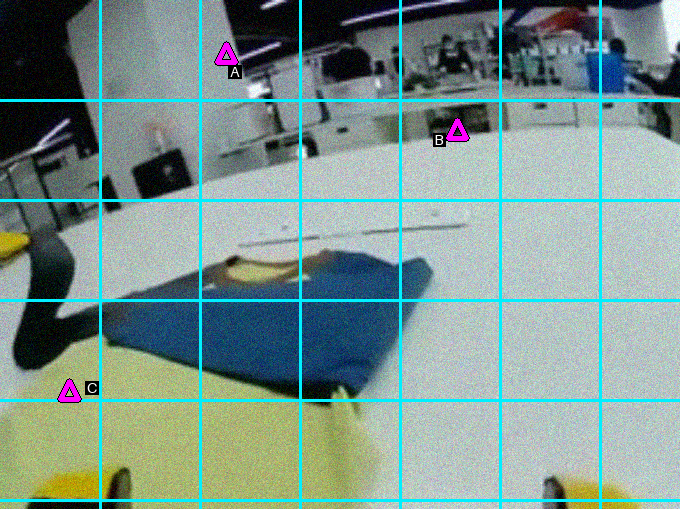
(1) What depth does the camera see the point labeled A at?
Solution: 116.8 inches, roughly.
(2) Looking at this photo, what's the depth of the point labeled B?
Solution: Looks like 173.8 inches.
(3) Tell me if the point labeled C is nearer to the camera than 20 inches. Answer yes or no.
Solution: Yes
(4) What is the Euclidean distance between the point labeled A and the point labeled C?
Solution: They're about 131.4 inches apart.
